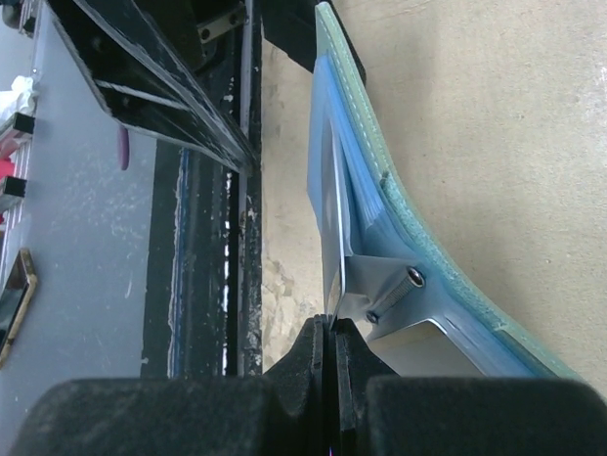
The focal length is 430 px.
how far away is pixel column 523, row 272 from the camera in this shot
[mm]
184 mm
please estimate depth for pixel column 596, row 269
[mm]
164 mm
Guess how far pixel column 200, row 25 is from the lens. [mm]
233 mm
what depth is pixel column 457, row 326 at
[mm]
101 mm
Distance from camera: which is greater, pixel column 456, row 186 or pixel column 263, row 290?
pixel column 263, row 290
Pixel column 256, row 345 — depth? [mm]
297 mm
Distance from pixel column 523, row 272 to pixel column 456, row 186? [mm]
55 mm
